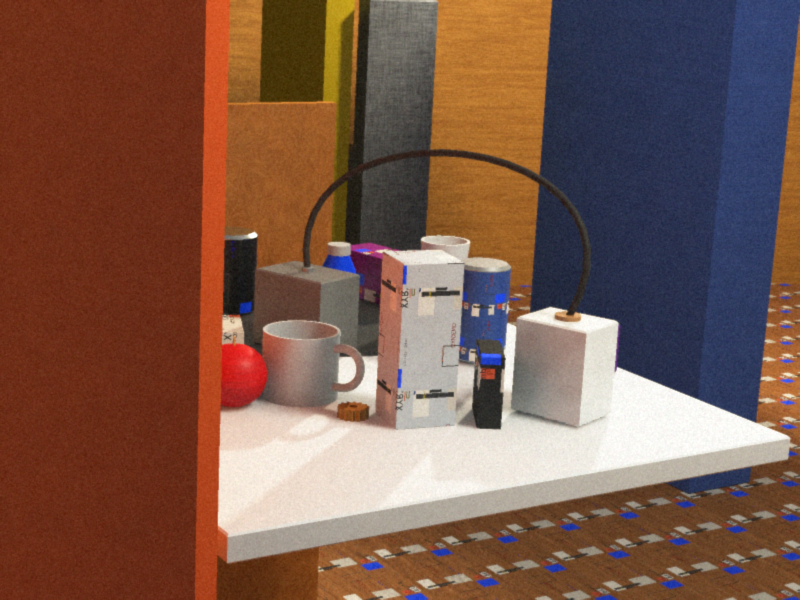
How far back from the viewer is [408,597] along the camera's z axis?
2.744 m

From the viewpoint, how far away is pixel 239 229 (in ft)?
6.762

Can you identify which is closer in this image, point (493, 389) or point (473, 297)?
point (493, 389)

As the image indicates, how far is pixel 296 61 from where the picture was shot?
3.443 m

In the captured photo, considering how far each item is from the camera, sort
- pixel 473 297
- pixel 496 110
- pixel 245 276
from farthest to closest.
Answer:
pixel 496 110
pixel 245 276
pixel 473 297

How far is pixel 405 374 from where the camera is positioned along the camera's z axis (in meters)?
1.601

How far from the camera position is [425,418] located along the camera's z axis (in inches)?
63.82

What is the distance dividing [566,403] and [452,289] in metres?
0.182

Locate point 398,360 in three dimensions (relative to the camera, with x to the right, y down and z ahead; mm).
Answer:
(-2, 63, 1597)

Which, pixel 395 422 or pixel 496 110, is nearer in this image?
pixel 395 422

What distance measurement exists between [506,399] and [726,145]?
1.587 meters

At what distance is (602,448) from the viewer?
62.44 inches

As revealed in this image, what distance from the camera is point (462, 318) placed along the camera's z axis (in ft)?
6.102

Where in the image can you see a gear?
(353, 411)

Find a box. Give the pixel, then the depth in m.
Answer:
(419, 338), 1.597 m

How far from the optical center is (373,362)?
186.4cm

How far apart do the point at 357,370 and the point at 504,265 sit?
0.920 ft

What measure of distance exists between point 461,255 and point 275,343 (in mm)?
443

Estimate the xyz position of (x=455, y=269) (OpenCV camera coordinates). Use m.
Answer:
(0.058, -0.032, 1.593)
